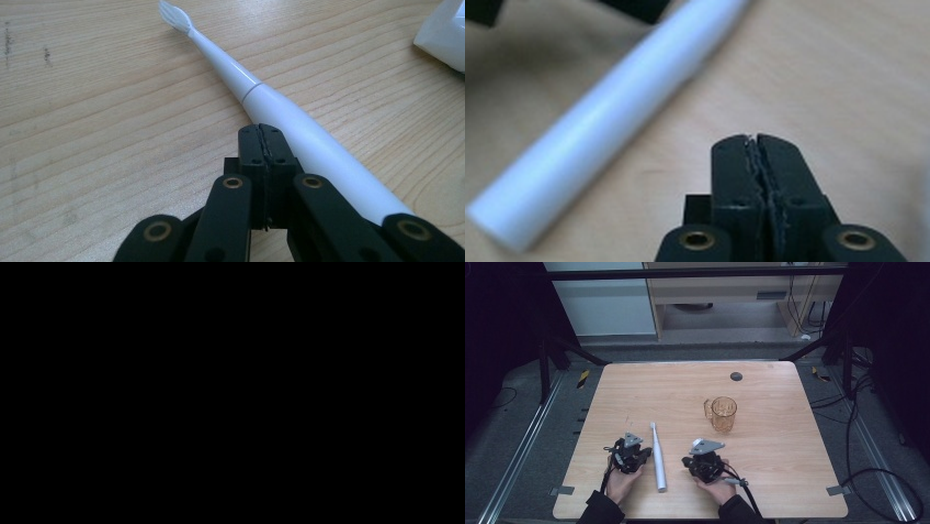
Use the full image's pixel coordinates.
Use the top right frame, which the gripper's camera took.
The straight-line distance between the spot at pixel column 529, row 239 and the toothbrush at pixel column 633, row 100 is 63 millimeters.
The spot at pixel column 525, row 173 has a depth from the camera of 156 millimeters.
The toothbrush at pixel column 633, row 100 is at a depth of 169 millimeters.
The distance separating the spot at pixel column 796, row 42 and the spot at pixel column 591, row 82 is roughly 97 millimeters.
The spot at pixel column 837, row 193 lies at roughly 151 millimeters from the camera.
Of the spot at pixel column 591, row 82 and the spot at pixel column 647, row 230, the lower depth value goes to the spot at pixel column 647, row 230.
